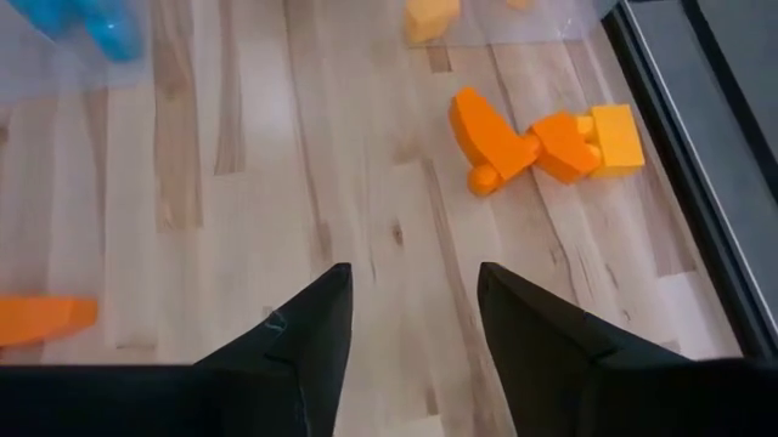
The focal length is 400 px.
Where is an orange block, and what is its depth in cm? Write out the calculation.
Position in the image: (39, 319)
Endpoints: (48, 296), (48, 339)
Apparent span = 339 − 296 = 43 px
Actual span ≈ 3.3 cm
Depth = focal length × actual span ÷ apparent span = 400 × 3.3 ÷ 43 = 30.7 cm
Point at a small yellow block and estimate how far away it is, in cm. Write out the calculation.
Position in the image: (612, 135)
Endpoints: (601, 105), (620, 175)
Apparent span = √((620 − 601)² + (175 − 105)²) = 73 px
Actual span ≈ 6.9 cm
Depth = focal length × actual span ÷ apparent span = 400 × 6.9 ÷ 73 = 37.8 cm
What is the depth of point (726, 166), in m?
1.359
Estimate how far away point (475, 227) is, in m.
0.368
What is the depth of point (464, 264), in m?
0.357
